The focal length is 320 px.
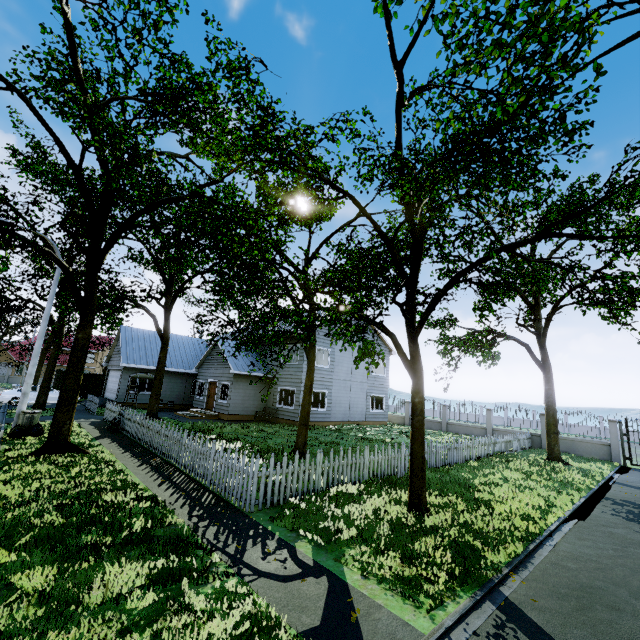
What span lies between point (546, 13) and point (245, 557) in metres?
9.04

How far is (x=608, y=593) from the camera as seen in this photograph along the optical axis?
5098mm

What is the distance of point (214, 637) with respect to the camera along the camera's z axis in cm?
341

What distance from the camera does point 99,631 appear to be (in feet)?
11.5

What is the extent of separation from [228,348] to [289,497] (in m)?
17.8

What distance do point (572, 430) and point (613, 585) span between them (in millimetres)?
45208

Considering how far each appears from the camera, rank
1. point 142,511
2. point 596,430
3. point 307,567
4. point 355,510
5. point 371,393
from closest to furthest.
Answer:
1. point 307,567
2. point 142,511
3. point 355,510
4. point 371,393
5. point 596,430

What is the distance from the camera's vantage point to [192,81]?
10586mm

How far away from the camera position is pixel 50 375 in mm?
20984

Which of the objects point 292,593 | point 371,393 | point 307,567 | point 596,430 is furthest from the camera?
point 596,430

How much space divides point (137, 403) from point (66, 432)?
53.1 ft

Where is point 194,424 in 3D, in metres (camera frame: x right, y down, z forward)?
(-6.89, 5.74, 17.58)

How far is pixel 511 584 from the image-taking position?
5.16 metres

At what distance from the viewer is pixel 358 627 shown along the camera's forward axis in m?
3.88

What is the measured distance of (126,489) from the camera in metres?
7.72

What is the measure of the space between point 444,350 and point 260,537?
59.3ft

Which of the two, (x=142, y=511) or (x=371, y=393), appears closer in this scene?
(x=142, y=511)

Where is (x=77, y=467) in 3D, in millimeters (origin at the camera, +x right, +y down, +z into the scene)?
(-6808, 4141, 8984)

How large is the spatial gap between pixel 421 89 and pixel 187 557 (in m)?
8.71

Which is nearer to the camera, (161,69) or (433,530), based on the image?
(433,530)

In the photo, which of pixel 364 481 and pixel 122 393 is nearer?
pixel 364 481

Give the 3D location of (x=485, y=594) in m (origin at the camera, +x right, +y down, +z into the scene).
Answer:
(2.48, 4.12, 4.80)

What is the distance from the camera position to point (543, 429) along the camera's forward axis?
20734 millimetres
